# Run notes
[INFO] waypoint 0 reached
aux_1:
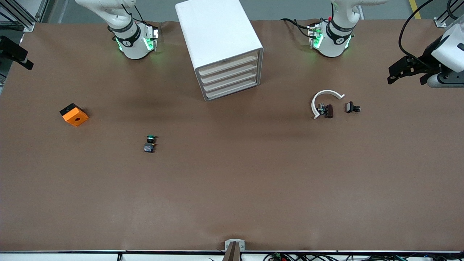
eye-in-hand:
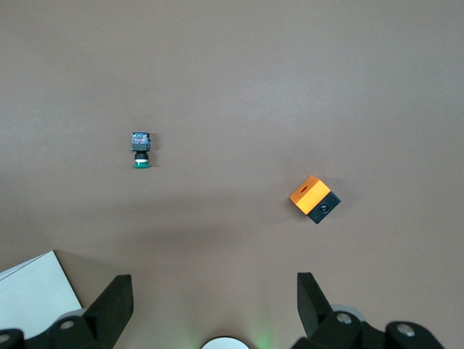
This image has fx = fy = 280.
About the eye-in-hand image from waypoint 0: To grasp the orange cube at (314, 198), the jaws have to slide right.
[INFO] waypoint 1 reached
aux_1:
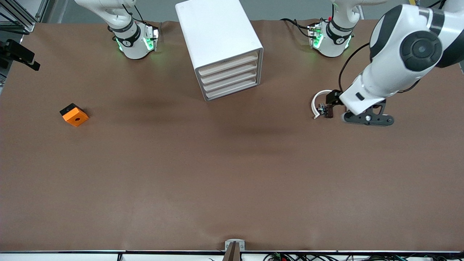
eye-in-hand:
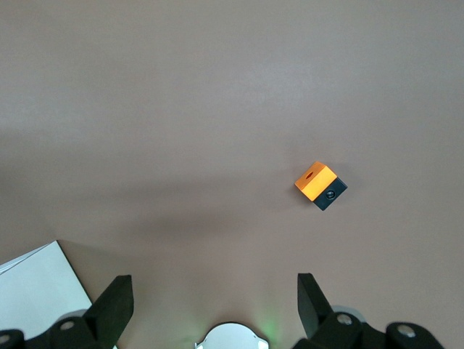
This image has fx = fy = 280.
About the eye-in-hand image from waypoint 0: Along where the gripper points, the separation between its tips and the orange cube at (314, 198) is forty-one centimetres.
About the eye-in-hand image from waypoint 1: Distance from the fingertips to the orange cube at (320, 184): forty-four centimetres.
